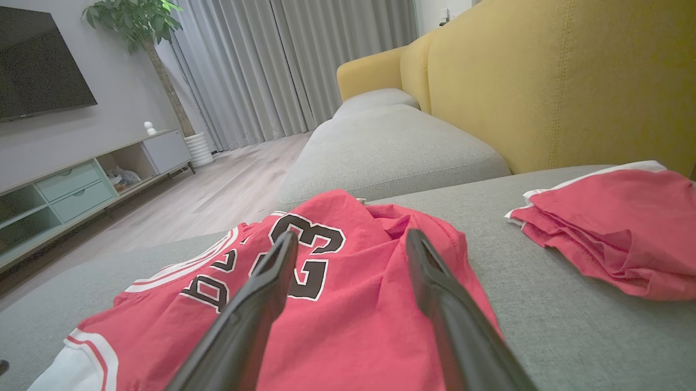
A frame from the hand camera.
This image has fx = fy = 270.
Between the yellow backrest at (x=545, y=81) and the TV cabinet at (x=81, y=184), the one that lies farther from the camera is the TV cabinet.
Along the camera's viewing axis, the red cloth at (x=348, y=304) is 21.1cm out.
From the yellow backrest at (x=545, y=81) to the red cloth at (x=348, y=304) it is 53.1cm.
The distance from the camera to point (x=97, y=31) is 235.1cm.
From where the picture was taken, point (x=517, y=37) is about 51.2cm away.
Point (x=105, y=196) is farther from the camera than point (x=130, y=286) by 161.3cm.
